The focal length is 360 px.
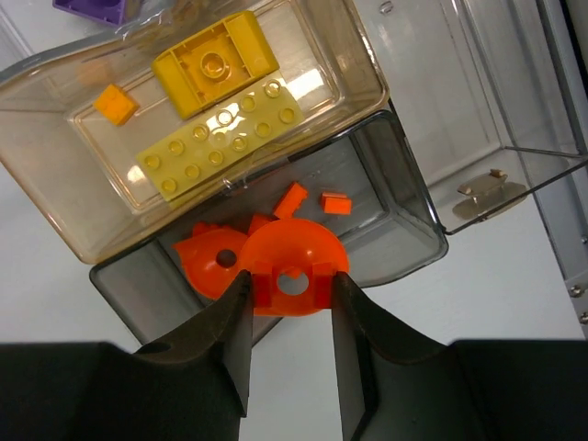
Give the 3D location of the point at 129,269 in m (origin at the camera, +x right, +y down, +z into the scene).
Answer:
(-0.090, 0.025, 0.191)

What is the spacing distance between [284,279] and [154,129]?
12.5 centimetres

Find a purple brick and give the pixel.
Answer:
(92, 6)

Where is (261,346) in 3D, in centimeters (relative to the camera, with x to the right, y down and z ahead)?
(-2.7, 8.9, 26.0)

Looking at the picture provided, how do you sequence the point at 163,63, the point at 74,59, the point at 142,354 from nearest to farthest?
the point at 142,354, the point at 74,59, the point at 163,63

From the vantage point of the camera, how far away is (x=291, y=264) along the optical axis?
0.146 metres

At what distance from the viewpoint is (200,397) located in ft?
0.202

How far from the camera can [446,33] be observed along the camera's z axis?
0.691ft

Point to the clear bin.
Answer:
(487, 101)

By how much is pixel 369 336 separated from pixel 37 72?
0.161 metres

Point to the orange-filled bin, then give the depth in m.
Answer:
[404, 215], 0.227 m

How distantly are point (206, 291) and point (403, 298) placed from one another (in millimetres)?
138

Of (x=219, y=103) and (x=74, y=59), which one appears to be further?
(x=219, y=103)

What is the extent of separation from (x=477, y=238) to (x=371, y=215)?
0.080 m

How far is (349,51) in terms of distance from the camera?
17.0 cm

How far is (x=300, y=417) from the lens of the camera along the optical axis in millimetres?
281

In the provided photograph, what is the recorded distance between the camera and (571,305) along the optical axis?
27.4 centimetres

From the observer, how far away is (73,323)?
242 millimetres

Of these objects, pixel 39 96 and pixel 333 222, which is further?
pixel 333 222

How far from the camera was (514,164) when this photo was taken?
0.686 feet
